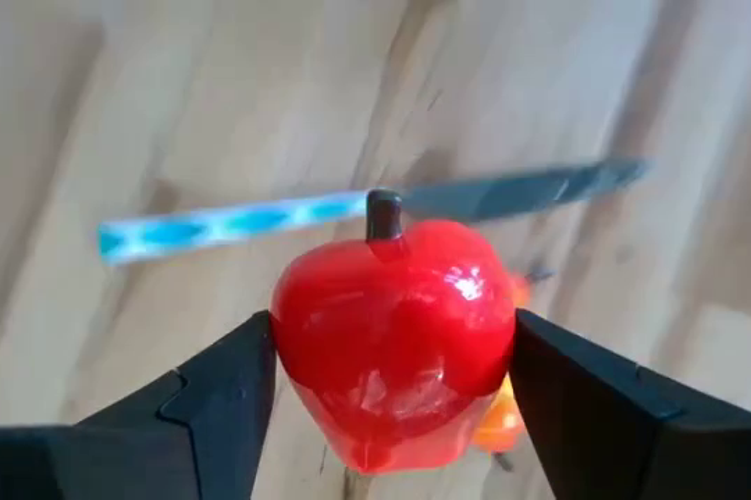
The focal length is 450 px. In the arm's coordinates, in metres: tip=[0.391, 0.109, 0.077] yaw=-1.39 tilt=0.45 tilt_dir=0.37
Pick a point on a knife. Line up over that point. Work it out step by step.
Knife: pixel (472, 200)
Where the gripper would land: (398, 326)
Error right in the image ≈ 0.031 m
Error up in the image ≈ 0.045 m
Image right, in the arm's axes = (cos(yaw), sin(yaw)) = (cos(-1.39), sin(-1.39)) = (0.180, -0.984)
Image up, in the arm's axes = (-sin(yaw), cos(yaw)) = (0.984, 0.180)
Move = error right × image right + error up × image up = 0.031 × (0.180, -0.984) + 0.045 × (0.984, 0.180) = (0.050, -0.022) m
Goal = tip + move = (0.391, 0.109) + (0.050, -0.022) = (0.441, 0.087) m
Distance to move = √(0.050² + (-0.022)²) = 0.055 m
Already lined up (within 0.02 m)? 0.055 ≥ 0.02, so no
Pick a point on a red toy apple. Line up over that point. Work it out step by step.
Red toy apple: pixel (394, 300)
Where the gripper would land: (398, 326)
Error right in the image ≈ -0.001 m
Error up in the image ≈ 0.006 m
Image right, in the arm's axes = (cos(yaw), sin(yaw)) = (cos(-1.39), sin(-1.39)) = (0.180, -0.984)
Image up, in the arm's axes = (-sin(yaw), cos(yaw)) = (0.984, 0.180)
Move = error right × image right + error up × image up = -0.001 × (0.180, -0.984) + 0.006 × (0.984, 0.180) = (0.006, 0.002) m
Goal = tip + move = (0.391, 0.109) + (0.006, 0.002) = (0.397, 0.111) m
Distance to move = √(0.006² + 0.002²) = 0.006 m
Already lined up (within 0.02 m)? 0.006 < 0.02, so yes
